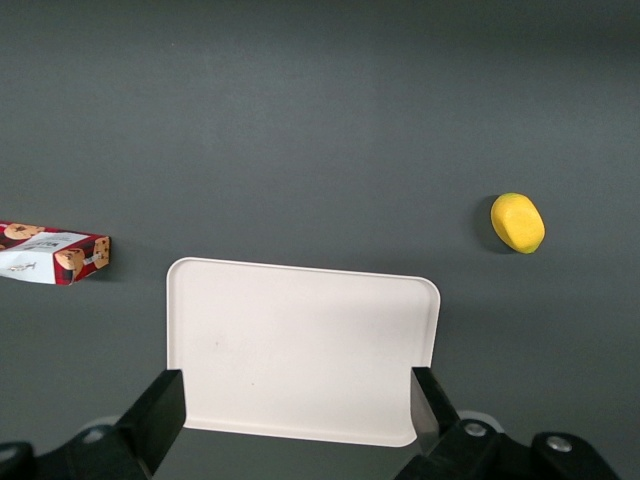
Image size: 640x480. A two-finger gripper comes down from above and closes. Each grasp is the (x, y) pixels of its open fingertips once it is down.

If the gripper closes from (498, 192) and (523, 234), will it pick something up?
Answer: No

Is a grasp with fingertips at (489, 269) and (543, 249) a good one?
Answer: No

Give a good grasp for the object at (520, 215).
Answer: [[487, 234], [541, 212]]

